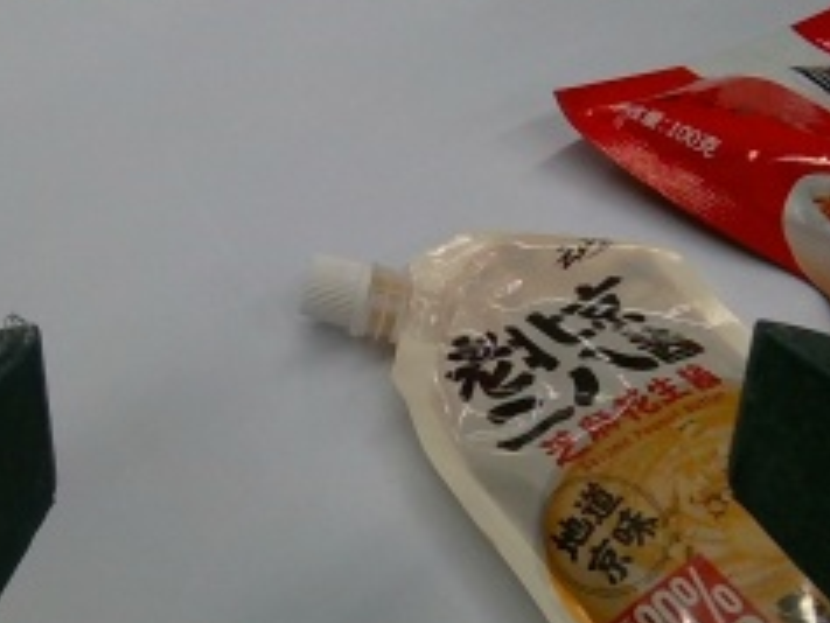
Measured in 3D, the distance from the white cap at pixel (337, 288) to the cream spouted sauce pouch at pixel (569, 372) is 60 millimetres.
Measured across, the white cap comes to 16 millimetres.
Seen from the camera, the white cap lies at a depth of 194 millimetres.
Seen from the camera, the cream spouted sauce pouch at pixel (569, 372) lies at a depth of 184 millimetres.
